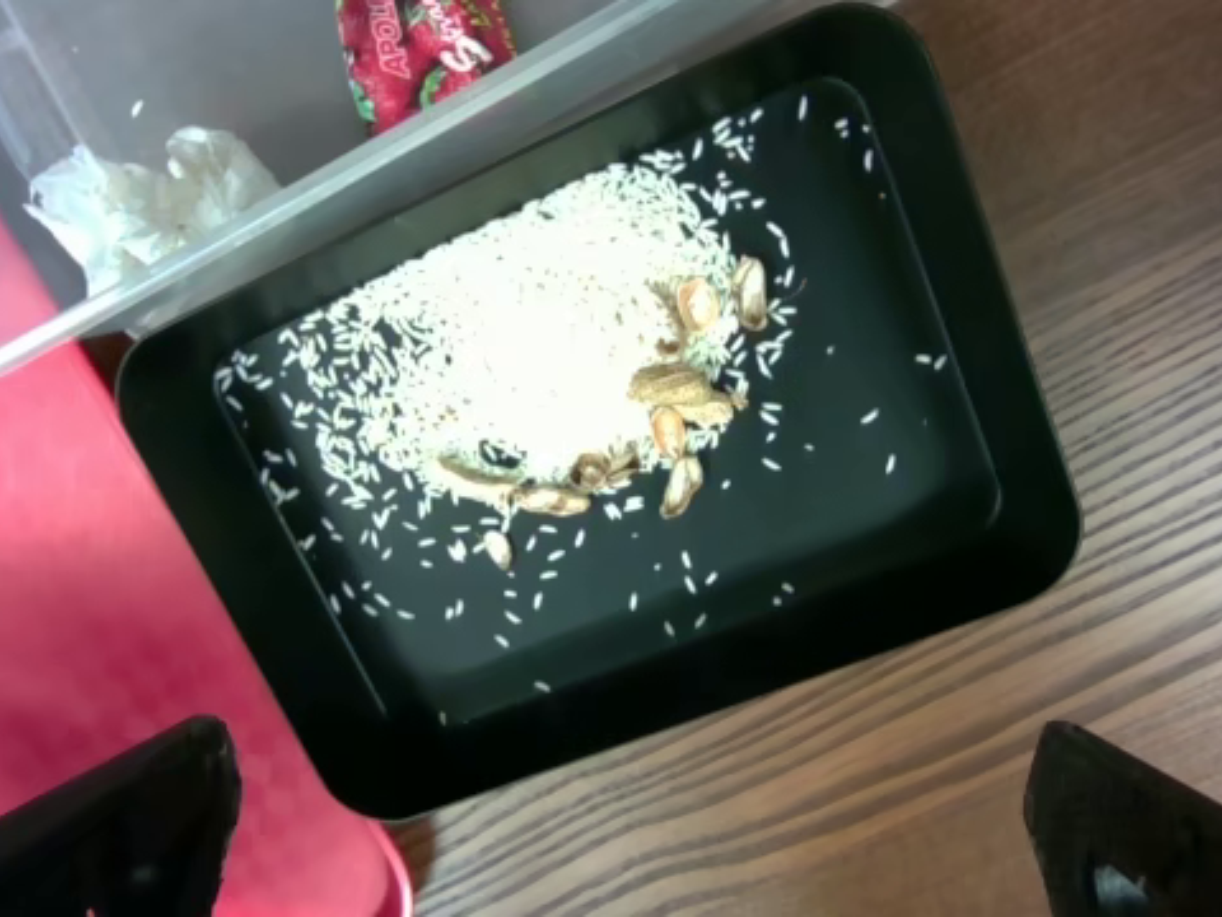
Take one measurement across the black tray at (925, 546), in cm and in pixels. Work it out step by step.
True span ≈ 27.2 cm
Opposite edges: (236, 617), (996, 272)
Span in pixels = √((996 − 236)² + (617 − 272)²) = 835 px
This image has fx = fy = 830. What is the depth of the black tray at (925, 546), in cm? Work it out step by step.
Depth = focal length × true span / span in pixels = 830 × 27.2 / 835 = 27.0 cm
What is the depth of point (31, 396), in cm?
30.6
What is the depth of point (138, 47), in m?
0.27
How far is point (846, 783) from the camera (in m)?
0.32
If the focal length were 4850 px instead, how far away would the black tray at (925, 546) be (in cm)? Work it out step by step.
Depth = focal length × true span / span in pixels = 4850 × 27.2 / 835 = 158.0 cm
